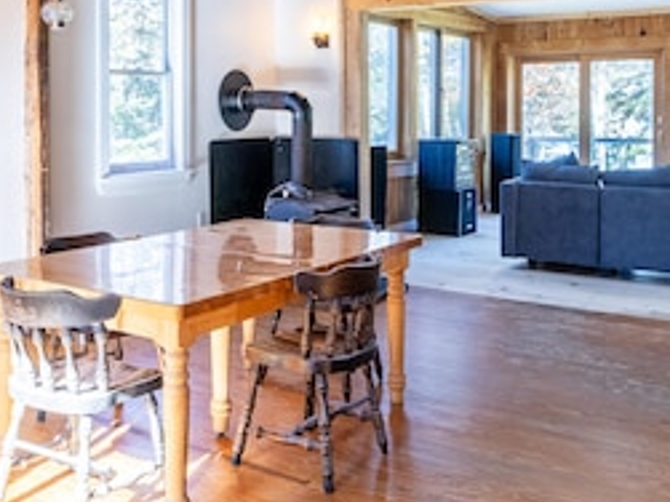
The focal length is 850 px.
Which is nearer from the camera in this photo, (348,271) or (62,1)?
(348,271)

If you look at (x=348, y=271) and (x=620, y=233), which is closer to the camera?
(x=348, y=271)

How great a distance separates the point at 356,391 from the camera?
437 cm

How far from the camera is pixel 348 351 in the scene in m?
3.30

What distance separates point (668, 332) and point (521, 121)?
6.44 meters

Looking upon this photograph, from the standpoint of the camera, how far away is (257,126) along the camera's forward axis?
712 cm

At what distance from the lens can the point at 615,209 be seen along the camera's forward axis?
686cm

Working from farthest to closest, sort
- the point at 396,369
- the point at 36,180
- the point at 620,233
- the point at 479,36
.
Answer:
the point at 479,36 → the point at 620,233 → the point at 36,180 → the point at 396,369

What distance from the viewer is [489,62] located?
11262mm

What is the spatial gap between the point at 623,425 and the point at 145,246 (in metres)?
2.21

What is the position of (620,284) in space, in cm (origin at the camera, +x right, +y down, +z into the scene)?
(215, 22, 690)

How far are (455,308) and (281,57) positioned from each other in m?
2.64

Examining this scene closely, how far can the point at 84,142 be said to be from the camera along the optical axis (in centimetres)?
538

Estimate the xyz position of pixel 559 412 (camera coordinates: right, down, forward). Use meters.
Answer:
(0.99, 0.70, 4.10)

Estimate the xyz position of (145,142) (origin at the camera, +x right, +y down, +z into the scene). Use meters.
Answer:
(-1.39, -0.79, 6.06)

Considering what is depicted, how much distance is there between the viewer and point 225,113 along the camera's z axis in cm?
664

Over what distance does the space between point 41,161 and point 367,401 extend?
98.3 inches

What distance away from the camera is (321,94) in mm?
6988

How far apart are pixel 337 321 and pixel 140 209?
10.0ft

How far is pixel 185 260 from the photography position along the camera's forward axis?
336cm

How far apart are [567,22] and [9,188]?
8.20 meters

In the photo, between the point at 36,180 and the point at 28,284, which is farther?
the point at 36,180

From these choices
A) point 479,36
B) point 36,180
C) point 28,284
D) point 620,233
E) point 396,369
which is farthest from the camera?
point 479,36
